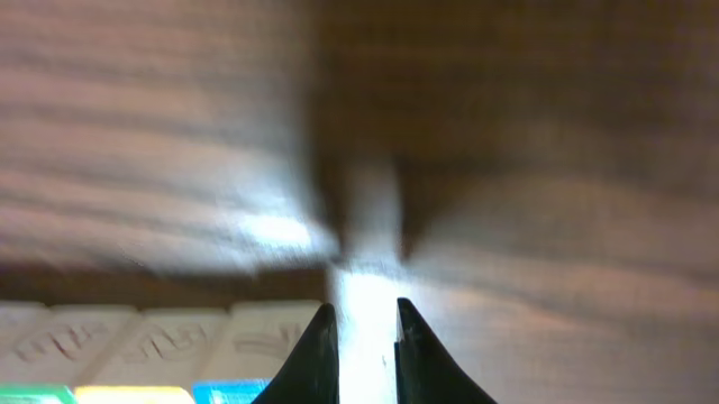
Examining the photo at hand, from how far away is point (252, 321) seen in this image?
0.11 m

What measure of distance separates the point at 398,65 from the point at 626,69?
0.182 ft

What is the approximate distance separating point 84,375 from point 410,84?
11.3 cm

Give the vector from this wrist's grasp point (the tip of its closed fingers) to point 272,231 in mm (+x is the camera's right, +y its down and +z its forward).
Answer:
(-24, -26, 12)

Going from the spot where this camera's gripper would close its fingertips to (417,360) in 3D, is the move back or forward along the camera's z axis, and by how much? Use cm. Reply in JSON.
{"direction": "back", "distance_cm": 3.0}

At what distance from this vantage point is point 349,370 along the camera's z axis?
12.5 cm

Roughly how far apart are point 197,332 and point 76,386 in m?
0.03

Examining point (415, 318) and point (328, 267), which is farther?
point (328, 267)

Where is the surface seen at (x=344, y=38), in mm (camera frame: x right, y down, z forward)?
(-3, -39, 88)

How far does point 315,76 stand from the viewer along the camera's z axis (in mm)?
91

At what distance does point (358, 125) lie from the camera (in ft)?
0.31

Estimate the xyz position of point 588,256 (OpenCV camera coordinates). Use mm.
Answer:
(68, 17, 106)

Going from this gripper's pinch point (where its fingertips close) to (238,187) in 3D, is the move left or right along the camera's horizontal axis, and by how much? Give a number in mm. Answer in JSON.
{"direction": "left", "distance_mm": 33}

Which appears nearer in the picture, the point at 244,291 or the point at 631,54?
the point at 631,54

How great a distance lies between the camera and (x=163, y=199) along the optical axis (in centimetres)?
10.4

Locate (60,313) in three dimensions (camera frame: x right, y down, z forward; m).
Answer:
(-0.095, 0.037, 0.116)

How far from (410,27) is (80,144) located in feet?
0.31

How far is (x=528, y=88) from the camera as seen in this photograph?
0.09m

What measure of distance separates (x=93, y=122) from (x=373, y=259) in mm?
86

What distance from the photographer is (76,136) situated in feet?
0.32

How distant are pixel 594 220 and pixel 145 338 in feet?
0.44

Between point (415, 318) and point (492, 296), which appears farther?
point (492, 296)

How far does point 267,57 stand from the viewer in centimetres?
9.0

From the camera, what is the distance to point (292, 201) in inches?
4.06

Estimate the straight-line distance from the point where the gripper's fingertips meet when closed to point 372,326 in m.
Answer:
0.02
